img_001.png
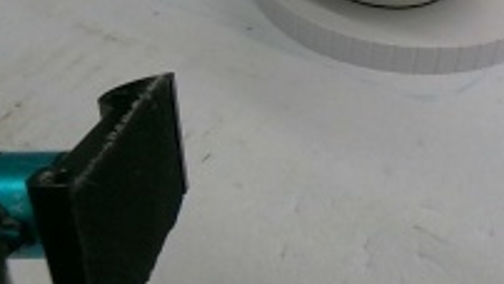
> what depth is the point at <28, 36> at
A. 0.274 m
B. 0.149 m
A. 0.274 m
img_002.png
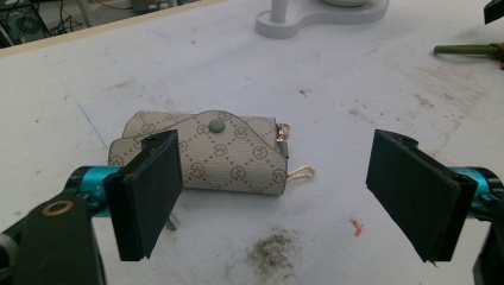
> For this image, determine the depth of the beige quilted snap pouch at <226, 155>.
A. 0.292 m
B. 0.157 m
B. 0.157 m
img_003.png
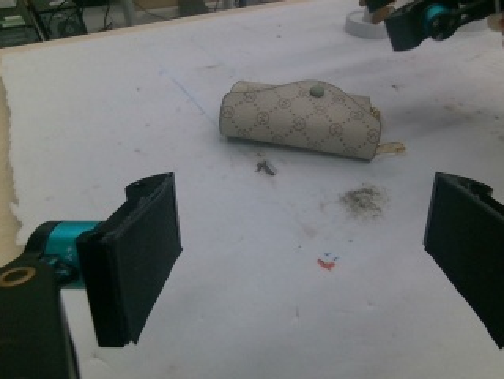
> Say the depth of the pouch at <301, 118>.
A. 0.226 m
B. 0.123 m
A. 0.226 m
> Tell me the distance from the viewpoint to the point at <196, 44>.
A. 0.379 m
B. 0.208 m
A. 0.379 m
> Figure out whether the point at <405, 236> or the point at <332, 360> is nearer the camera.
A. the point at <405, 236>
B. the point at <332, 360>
B. the point at <332, 360>
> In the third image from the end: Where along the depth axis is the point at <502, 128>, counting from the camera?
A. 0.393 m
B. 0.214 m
B. 0.214 m
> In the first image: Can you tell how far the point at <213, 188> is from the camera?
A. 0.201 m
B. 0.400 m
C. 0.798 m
A. 0.201 m
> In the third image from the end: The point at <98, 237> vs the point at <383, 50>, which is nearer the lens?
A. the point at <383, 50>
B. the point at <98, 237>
B. the point at <98, 237>
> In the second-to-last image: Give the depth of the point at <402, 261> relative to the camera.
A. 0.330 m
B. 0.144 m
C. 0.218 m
B. 0.144 m
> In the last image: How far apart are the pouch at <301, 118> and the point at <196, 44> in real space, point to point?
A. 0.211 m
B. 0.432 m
A. 0.211 m
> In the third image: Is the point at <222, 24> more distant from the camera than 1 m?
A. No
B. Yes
A. No
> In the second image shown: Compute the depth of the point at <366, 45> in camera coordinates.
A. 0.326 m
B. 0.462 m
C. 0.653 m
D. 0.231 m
A. 0.326 m
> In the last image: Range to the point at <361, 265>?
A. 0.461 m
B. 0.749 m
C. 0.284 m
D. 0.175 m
D. 0.175 m
